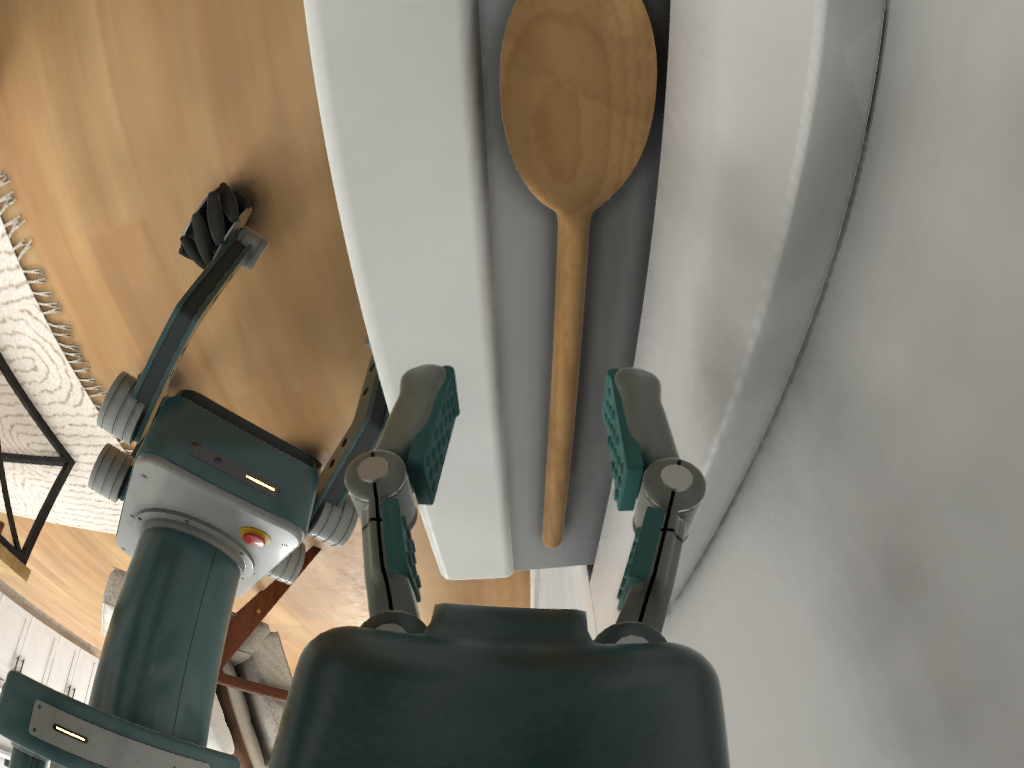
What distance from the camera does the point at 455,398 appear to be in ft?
0.41

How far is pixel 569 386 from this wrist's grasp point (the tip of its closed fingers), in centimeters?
8.4

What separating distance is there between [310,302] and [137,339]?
0.47m

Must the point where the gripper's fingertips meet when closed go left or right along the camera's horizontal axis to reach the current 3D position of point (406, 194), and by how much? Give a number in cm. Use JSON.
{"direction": "left", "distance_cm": 3.9}

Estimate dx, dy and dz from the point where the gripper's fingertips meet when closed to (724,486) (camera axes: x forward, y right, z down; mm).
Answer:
(15, 59, 23)

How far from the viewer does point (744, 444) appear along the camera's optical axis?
12.2cm

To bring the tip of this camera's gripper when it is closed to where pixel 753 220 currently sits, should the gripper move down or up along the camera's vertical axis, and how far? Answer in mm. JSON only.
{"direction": "up", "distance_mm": 42}

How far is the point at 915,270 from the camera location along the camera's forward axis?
62 mm

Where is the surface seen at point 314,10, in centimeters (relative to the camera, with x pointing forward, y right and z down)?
(10.7, -5.8, -11.1)

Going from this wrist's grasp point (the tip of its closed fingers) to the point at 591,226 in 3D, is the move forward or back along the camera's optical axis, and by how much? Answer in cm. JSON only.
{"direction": "forward", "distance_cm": 4.8}

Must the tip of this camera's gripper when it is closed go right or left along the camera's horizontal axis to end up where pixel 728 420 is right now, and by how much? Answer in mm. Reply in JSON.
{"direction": "right", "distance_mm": 50}

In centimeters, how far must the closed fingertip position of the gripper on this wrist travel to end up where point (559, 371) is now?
8.0

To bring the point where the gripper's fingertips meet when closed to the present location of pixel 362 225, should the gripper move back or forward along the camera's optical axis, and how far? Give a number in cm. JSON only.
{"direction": "forward", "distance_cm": 3.8}

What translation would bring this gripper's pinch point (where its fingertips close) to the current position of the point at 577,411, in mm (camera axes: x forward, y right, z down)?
(110, 27, 6)

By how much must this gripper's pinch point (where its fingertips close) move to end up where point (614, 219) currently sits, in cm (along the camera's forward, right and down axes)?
(4.6, 3.2, -6.6)

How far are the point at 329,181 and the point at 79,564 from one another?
251.0 cm

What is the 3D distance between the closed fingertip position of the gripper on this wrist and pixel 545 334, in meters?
0.08

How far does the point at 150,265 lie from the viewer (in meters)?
0.78

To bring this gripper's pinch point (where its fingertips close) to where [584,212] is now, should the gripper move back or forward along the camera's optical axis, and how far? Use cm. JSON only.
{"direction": "forward", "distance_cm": 3.3}

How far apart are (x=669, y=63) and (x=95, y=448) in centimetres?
168.1
